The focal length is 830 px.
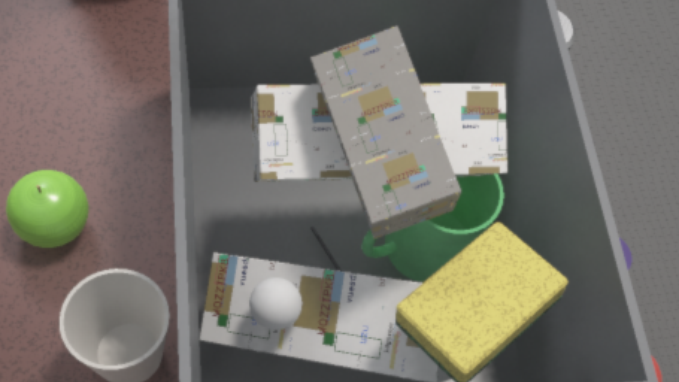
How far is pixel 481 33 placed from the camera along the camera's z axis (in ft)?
2.687

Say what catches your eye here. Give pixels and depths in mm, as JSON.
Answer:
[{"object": "sponge", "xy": [479, 303], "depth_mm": 571}, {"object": "cup", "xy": [117, 326], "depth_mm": 718}, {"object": "box", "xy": [387, 132], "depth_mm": 569}]

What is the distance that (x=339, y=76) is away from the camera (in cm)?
57.9

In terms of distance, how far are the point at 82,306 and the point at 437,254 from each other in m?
0.298

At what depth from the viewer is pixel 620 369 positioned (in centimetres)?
55.7

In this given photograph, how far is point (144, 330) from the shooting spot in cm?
72.0

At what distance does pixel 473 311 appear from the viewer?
567 mm

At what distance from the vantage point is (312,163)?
61.4 cm

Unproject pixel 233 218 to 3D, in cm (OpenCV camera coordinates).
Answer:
(-10.0, 2.6, 78.3)

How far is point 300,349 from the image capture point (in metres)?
0.636

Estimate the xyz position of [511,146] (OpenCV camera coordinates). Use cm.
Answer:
(15.5, -3.9, 75.1)

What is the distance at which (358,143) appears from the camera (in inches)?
22.40

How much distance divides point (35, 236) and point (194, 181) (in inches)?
6.19

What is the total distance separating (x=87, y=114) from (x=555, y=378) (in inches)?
19.93
